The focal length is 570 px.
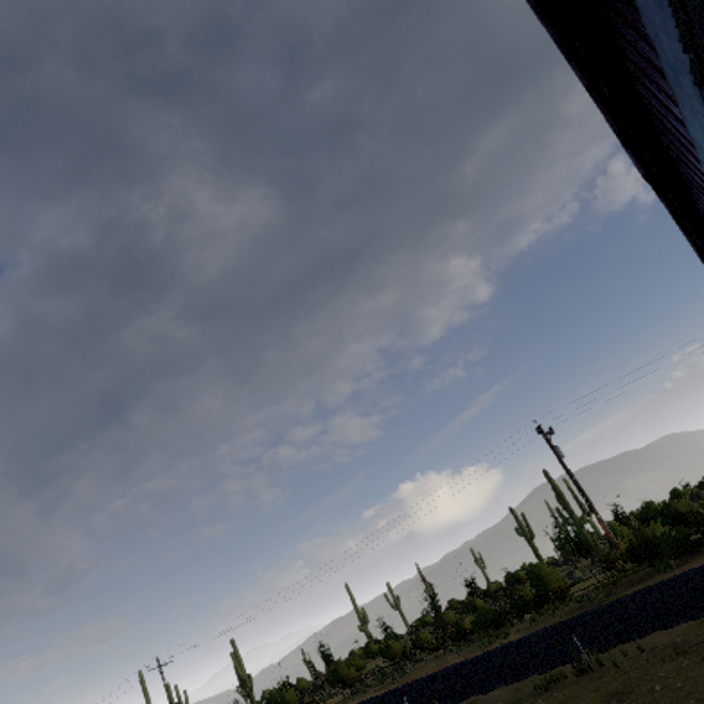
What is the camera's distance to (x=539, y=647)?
20.8 meters

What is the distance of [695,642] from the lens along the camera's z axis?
1302cm

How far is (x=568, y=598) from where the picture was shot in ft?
90.6

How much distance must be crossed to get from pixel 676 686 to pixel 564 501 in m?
45.4

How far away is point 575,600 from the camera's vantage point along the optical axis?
26937 millimetres

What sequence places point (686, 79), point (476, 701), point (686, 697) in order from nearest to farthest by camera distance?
point (686, 79) → point (686, 697) → point (476, 701)

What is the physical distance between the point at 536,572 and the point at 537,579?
1.04 metres

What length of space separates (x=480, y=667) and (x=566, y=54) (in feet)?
82.0

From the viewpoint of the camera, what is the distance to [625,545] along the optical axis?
2859 centimetres

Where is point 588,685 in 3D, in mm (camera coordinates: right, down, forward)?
(5383, 7750, 13509)

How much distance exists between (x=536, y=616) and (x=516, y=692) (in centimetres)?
1289

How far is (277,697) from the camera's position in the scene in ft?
167

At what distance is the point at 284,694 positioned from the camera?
4786 centimetres

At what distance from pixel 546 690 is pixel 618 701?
3340 millimetres

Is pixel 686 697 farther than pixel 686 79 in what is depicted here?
Yes

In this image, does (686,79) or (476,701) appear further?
(476,701)

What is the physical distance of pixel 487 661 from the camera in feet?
76.3

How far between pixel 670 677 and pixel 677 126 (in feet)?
42.5

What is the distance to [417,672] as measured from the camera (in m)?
30.9

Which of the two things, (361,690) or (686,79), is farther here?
(361,690)

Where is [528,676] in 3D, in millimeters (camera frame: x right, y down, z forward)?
(5079, 9532, 16932)

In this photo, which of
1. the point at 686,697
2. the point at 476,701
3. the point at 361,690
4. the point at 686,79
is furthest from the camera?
the point at 361,690

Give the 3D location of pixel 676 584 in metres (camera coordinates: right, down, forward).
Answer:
(10.96, 8.03, 20.42)
